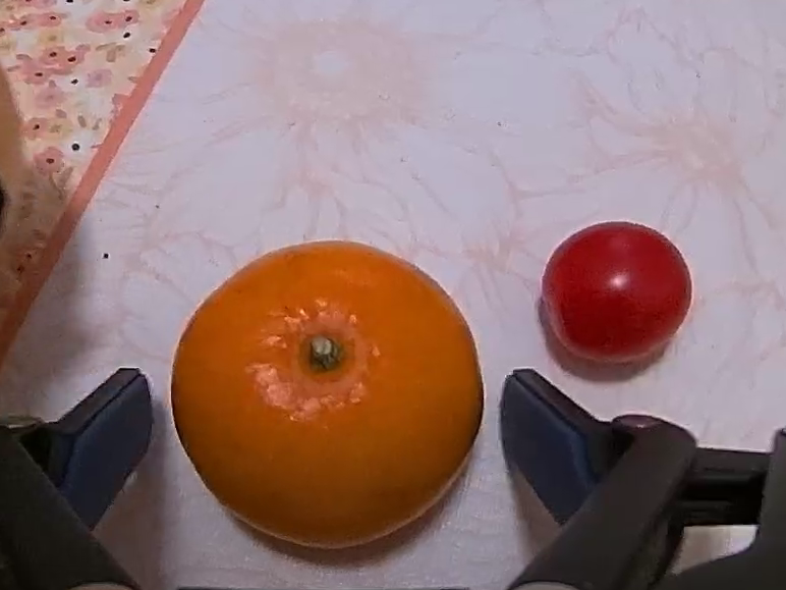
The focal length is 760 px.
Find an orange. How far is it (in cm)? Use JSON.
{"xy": [329, 396], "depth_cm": 11.8}
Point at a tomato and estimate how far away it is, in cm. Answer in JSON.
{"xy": [617, 290], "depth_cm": 15.3}
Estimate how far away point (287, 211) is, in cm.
19.7
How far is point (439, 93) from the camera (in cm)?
21.4
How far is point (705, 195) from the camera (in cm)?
18.9
